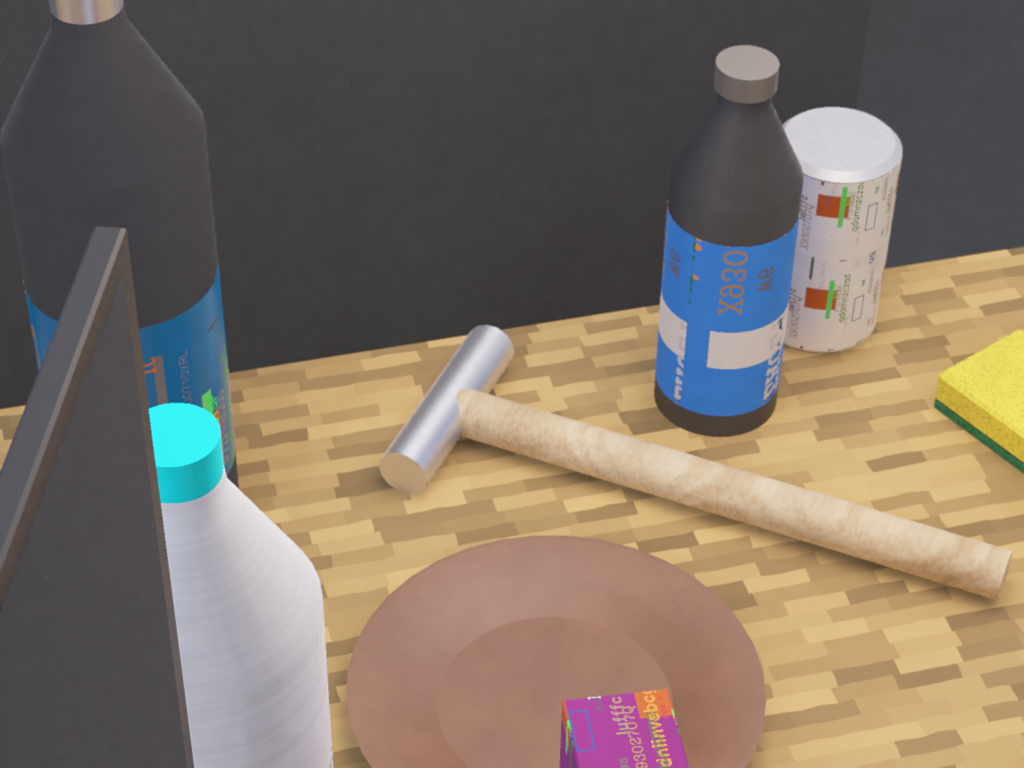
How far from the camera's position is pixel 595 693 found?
40.67 inches

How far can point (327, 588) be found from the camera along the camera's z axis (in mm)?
1086

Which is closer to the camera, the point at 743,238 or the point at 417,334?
the point at 743,238

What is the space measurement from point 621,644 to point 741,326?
0.582ft

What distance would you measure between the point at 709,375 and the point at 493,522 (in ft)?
0.442

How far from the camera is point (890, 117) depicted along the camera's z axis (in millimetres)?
2853

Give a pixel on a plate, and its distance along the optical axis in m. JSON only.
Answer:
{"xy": [542, 644], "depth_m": 1.055}

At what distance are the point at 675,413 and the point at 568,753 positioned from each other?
398 millimetres

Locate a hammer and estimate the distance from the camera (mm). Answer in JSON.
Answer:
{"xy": [667, 474], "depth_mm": 1119}

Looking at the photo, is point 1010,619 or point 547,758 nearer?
point 547,758

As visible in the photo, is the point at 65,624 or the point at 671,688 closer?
the point at 65,624

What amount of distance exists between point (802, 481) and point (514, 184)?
479mm

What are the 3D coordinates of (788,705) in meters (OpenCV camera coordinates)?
(0.128, 0.149, 1.034)

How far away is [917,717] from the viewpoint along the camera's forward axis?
3.379 ft

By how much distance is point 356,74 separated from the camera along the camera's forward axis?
1470 millimetres

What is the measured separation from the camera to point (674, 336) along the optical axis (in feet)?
3.752

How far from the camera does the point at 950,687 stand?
104.4 centimetres

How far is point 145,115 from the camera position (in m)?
0.940

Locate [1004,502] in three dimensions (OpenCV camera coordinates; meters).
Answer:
(0.250, 0.060, 1.138)
